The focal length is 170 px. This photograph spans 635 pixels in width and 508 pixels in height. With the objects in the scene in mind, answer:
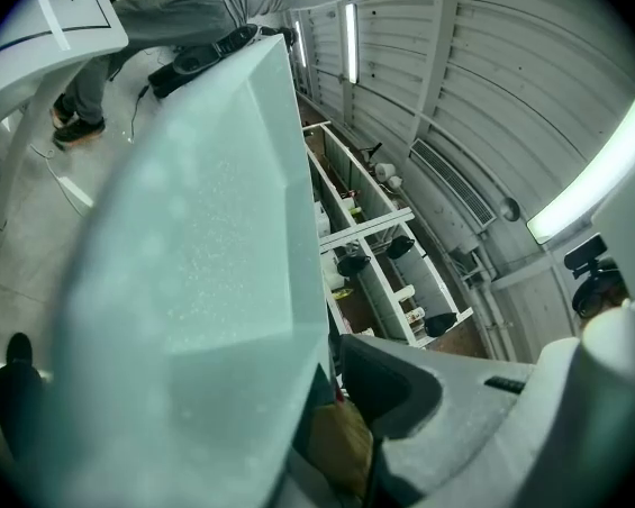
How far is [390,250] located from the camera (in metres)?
1.315

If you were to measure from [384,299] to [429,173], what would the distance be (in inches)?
62.26

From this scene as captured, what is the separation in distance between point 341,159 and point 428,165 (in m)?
1.089

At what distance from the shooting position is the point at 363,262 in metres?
1.229

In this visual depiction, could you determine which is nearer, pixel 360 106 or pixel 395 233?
pixel 395 233

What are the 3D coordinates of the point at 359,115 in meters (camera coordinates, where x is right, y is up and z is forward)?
(0.841, 2.760, 2.791)

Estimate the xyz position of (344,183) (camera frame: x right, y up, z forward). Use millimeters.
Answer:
(389, 1007, 2322)

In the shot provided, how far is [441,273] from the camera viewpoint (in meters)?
1.790

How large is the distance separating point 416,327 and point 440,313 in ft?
1.227

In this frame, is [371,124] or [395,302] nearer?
[395,302]

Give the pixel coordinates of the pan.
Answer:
(187, 306)

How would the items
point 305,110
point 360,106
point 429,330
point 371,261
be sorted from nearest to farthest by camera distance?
point 429,330, point 371,261, point 360,106, point 305,110

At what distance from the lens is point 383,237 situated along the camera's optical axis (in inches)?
74.32

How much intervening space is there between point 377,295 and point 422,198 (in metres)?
1.425

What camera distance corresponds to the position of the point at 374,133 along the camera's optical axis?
2.664 meters

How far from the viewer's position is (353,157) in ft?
6.069

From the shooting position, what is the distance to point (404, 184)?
84.97 inches

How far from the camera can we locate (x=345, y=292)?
1324 millimetres
